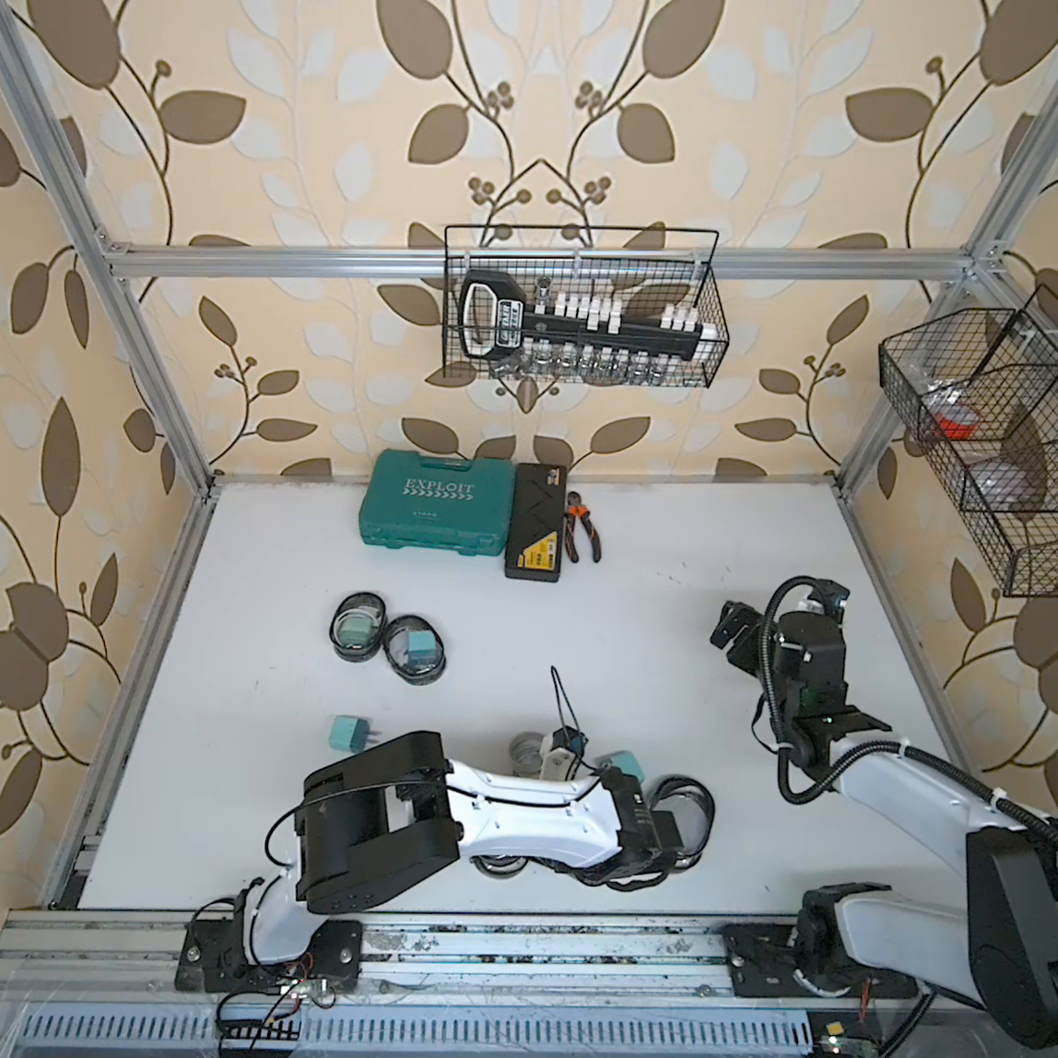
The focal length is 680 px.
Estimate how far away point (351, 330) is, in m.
1.028
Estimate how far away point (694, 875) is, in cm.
81.0
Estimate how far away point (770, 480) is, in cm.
126.2
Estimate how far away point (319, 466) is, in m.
1.252
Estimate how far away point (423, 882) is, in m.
0.465
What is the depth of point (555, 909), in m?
0.792
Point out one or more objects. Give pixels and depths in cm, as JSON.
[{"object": "black socket set holder", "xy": [497, 315], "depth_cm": 85.6}, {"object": "green plastic tool case", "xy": [410, 500], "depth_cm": 114.2}, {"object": "orange black pliers", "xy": [577, 514], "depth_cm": 116.9}, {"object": "red item in basket", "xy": [958, 423], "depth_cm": 82.1}]
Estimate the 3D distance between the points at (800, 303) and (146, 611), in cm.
111.9
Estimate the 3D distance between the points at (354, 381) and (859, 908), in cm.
95.0
